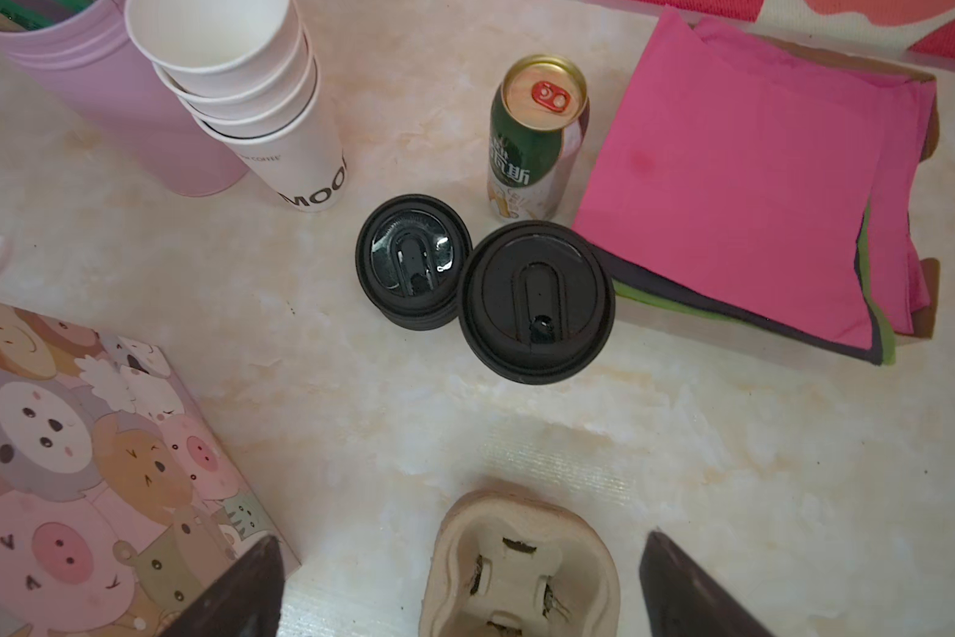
Question: Splitting the photo into two halves along a vertical line through the gripper, is the takeout coffee missing from the left or right part? Answer in JSON.
Answer: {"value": "left"}

Question: Which word, right or left, makes 'the takeout coffee is not to the ___ of the gripper' true from the camera's view? Answer in JSON.
Answer: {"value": "left"}

